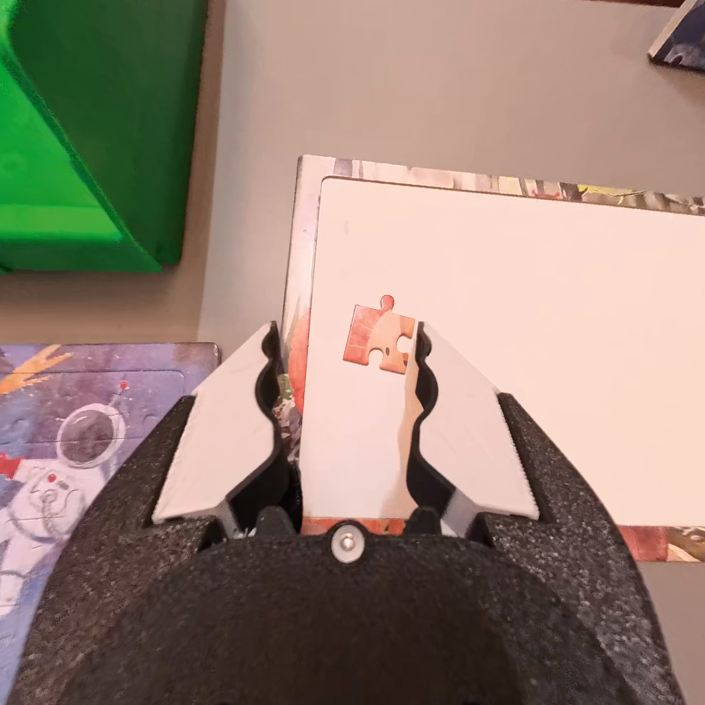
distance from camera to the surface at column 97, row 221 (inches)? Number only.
4.3
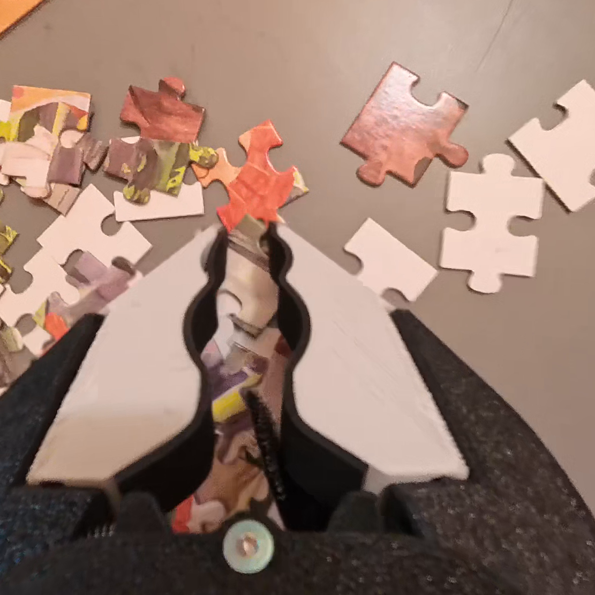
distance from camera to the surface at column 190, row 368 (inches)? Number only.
3.1
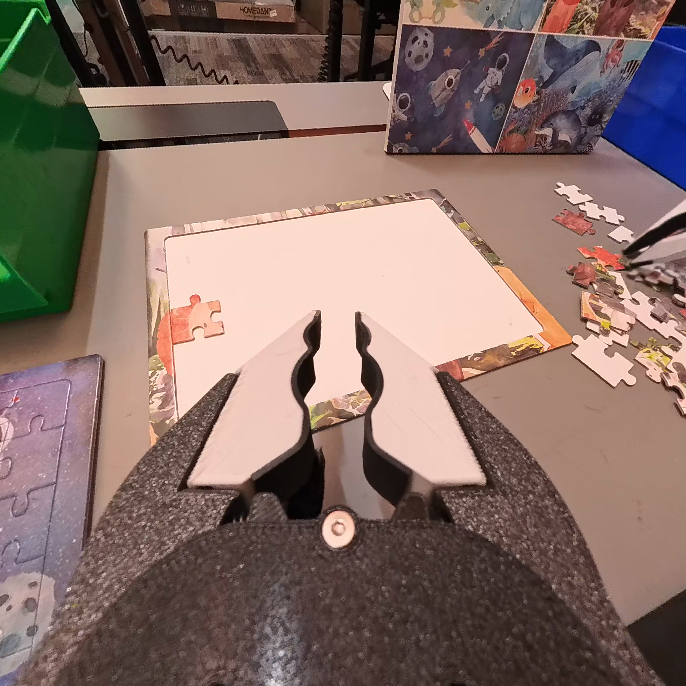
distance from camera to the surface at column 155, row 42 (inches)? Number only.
92.0
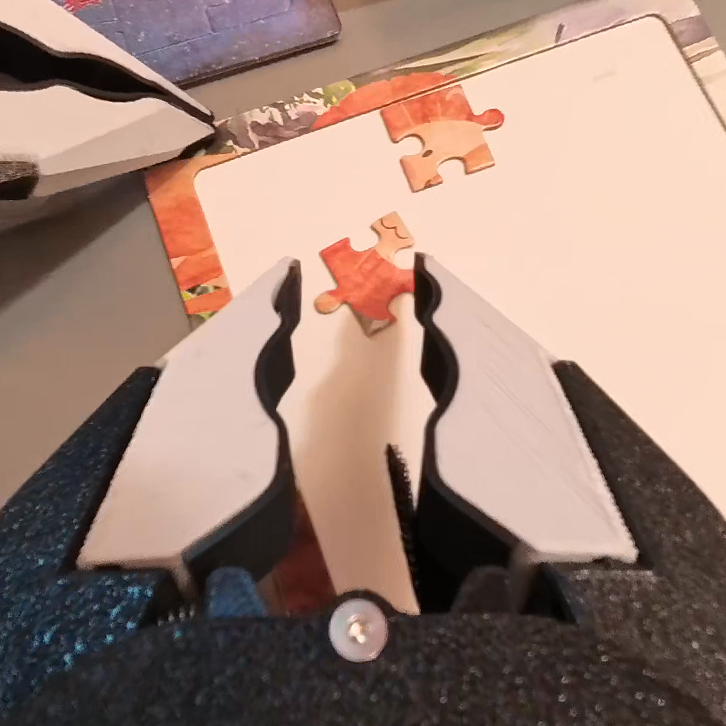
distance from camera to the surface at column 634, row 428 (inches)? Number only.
3.2
